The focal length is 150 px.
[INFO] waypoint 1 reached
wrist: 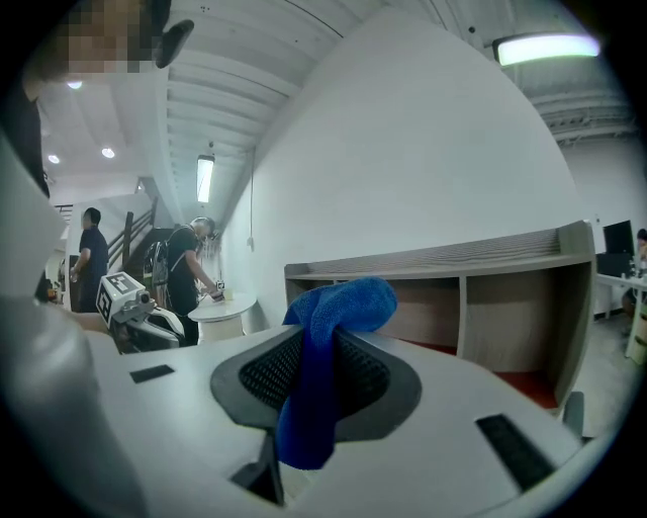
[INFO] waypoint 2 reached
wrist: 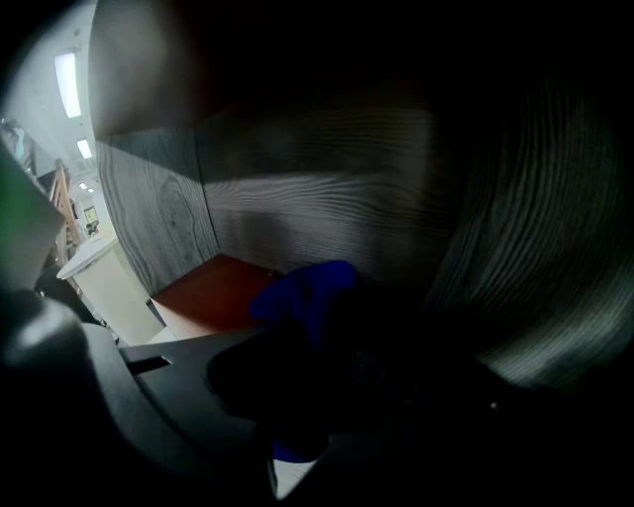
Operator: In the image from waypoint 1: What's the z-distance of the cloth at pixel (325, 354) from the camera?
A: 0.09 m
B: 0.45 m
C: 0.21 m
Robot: A
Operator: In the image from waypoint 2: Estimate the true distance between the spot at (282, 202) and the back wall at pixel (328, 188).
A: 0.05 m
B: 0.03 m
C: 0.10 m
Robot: A
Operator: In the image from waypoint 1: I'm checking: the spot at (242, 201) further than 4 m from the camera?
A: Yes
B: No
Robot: B
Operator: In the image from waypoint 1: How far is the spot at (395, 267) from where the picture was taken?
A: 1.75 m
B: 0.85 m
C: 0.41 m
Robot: C
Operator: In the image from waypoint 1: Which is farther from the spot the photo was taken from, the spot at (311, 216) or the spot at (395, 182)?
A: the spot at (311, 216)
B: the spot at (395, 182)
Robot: A
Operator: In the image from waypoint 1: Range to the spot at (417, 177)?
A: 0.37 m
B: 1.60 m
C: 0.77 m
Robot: A
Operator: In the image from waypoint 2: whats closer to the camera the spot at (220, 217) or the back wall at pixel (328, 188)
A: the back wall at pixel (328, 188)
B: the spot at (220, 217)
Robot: A
